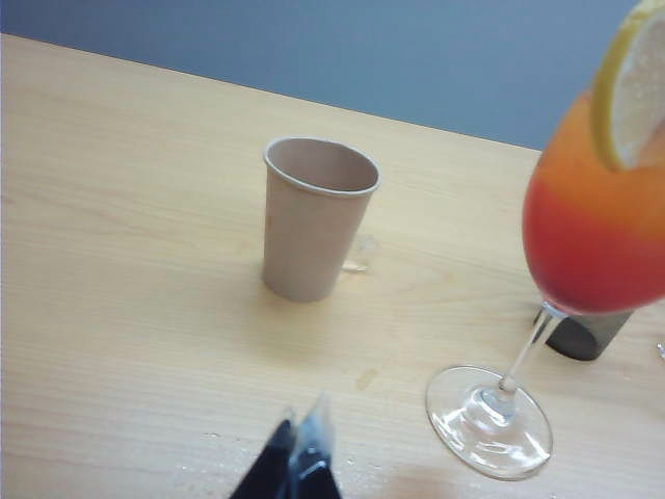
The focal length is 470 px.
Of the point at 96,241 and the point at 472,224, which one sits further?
the point at 472,224

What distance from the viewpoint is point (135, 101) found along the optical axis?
0.54 metres

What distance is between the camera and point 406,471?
0.24 meters

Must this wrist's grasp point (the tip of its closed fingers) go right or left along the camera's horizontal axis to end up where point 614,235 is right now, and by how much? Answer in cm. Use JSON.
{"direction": "right", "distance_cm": 10.5}

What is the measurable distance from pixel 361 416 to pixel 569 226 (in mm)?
149

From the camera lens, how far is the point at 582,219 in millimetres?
170

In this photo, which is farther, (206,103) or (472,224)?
(206,103)

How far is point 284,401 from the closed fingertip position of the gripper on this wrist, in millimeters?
167

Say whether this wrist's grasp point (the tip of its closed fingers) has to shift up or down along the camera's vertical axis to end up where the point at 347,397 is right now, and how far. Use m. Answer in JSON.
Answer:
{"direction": "down", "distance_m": 0.045}

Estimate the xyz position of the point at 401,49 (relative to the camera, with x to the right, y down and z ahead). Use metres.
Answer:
(0.081, -0.271, 0.637)

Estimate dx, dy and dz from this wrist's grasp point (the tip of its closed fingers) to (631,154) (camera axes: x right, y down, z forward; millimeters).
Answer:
(105, -70, 61)

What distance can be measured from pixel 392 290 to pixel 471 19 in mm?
440

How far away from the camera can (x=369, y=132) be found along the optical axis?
0.62m

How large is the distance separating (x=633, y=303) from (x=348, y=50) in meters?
0.55

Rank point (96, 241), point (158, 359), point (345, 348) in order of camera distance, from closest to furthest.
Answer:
point (158, 359)
point (345, 348)
point (96, 241)

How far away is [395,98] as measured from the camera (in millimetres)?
675

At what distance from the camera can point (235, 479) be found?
21.6 cm

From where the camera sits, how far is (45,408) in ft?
0.73

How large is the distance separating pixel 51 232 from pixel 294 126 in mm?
326

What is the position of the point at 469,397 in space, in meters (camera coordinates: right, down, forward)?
(0.075, 0.087, 0.279)

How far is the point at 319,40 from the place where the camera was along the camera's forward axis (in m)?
0.63

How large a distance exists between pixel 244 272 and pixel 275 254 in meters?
0.04

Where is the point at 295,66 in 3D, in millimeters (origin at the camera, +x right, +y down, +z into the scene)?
(-63, -254, 652)

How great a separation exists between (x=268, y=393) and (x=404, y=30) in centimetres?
53.4

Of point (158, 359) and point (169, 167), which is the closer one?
point (158, 359)

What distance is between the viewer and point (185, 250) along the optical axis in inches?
13.45

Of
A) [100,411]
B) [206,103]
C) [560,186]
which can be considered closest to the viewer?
[560,186]
